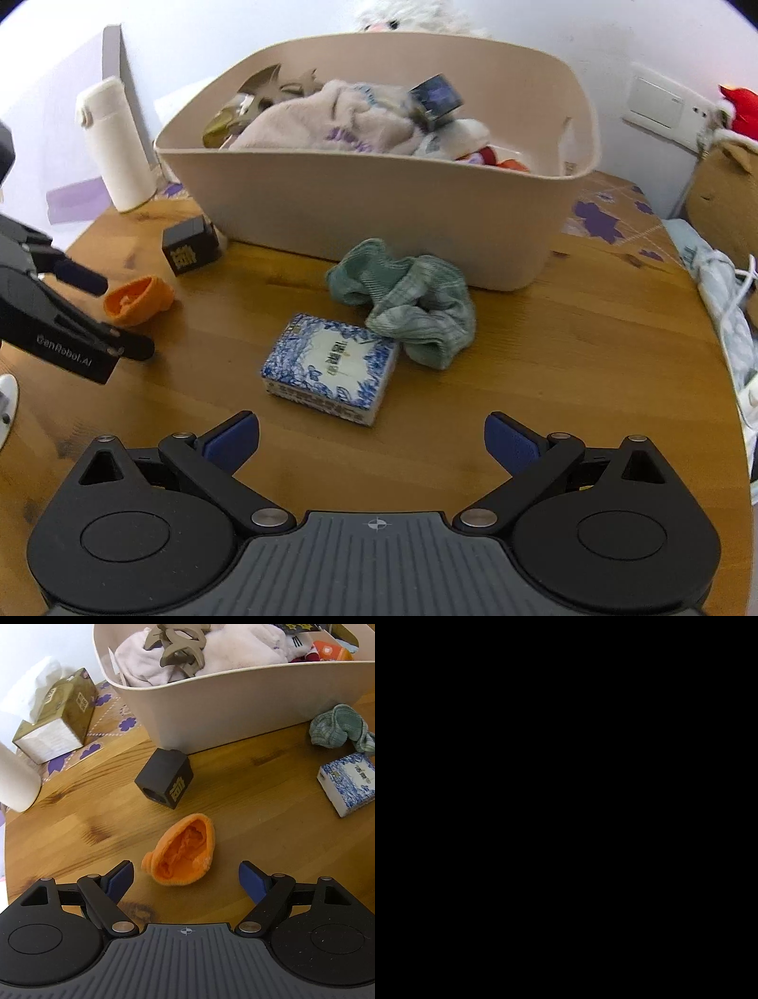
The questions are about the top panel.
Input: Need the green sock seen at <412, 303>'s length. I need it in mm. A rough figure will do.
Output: 84 millimetres.
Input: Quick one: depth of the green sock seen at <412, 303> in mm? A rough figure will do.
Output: 182 millimetres.
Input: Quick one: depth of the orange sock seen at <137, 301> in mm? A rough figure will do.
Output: 209 millimetres.
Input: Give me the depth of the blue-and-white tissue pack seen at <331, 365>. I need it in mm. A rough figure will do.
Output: 172 millimetres.
